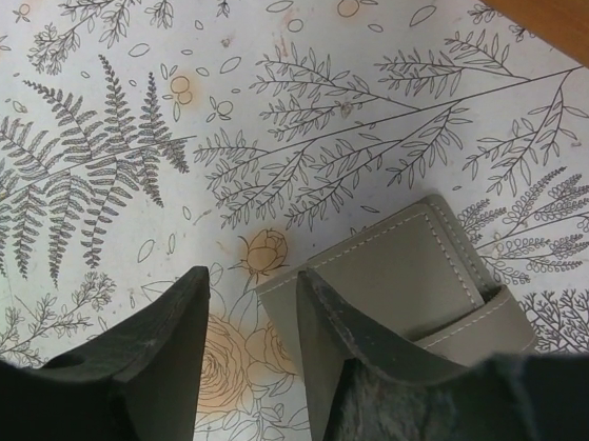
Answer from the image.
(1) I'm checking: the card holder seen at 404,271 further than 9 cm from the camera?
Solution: Yes.
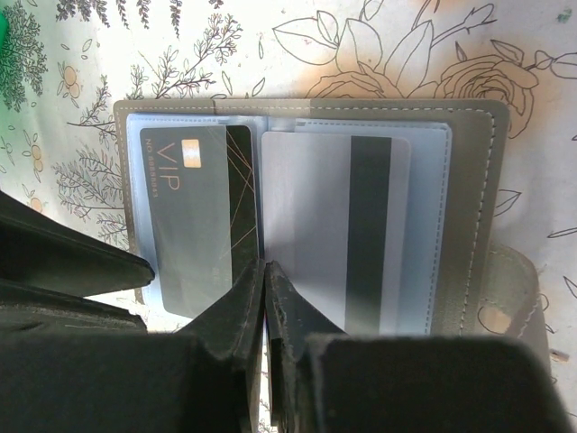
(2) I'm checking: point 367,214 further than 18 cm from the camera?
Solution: No.
